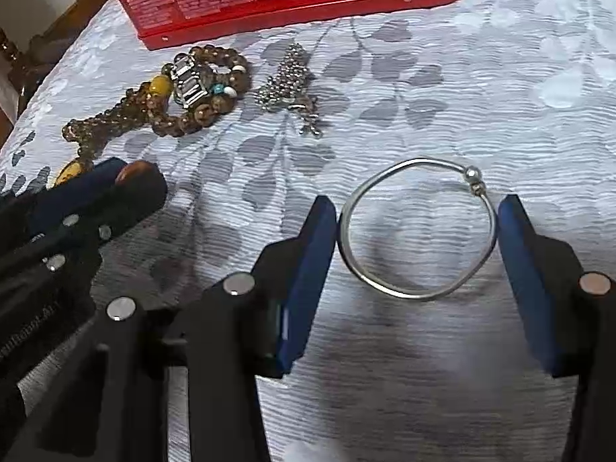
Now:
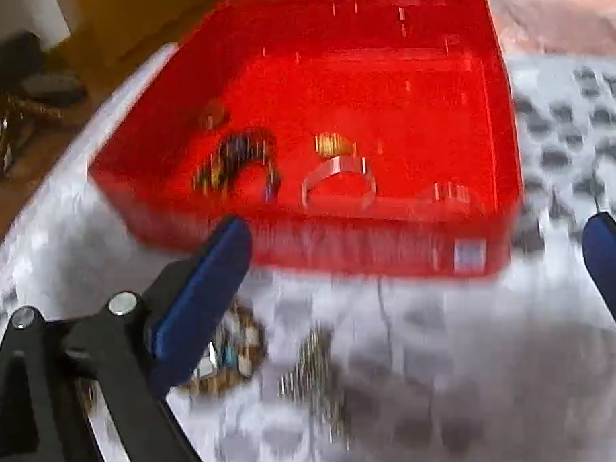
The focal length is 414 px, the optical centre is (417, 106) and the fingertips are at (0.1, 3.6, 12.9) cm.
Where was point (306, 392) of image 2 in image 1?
[282, 101]
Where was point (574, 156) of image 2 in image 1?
out of view
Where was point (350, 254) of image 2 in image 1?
out of view
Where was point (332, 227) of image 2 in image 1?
out of view
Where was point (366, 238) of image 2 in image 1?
out of view
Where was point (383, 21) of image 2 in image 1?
out of view
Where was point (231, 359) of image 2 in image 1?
[218, 91]
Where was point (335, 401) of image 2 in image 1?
[308, 102]
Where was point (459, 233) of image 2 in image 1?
out of view
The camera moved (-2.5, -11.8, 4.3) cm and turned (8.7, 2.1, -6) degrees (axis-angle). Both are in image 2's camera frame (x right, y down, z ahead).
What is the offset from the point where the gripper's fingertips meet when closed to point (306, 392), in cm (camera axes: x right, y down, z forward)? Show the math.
Same point in image 1: (282, 101)
Lens distortion: too large to triangulate
Depth by eye ≈ 16.0 cm
Right of the camera ≈ -5.4 cm
Down from the camera ≈ 13.9 cm
From the fingertips = (right, down, depth) - fingertips = (-5.4, 13.9, 16.0) - (0.1, 3.6, 12.9) = (-5.5, 10.3, 3.1) cm
If I closed now, would that point be between the fingertips? no
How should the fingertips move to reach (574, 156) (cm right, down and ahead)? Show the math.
Same point in image 1: out of view, so can't triangulate
Depth by eye ≈ 27.4 cm
Right of the camera ≈ 11.0 cm
Down from the camera ≈ 3.5 cm
From the fingertips = (right, down, depth) - fingertips = (11.0, 3.5, 27.4) - (0.1, 3.6, 12.9) = (10.9, -0.1, 14.5) cm
If I closed now, would that point be between the fingertips? no
